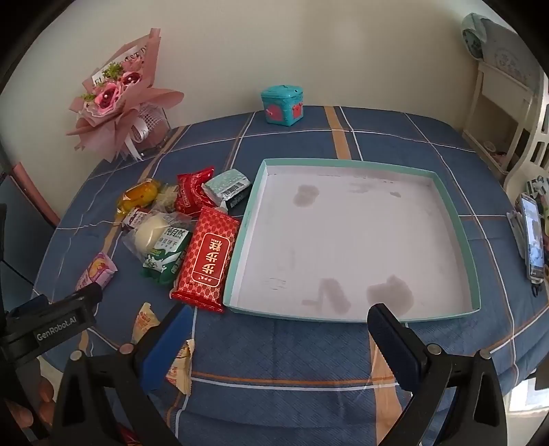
The distance between the lens and the spot at pixel (x=341, y=393) is 15.8 cm.
The distance between the lens and the spot at pixel (x=334, y=186) is 30.5 cm.
The distance between the lens and the spot at pixel (x=265, y=301) is 22.4 cm.
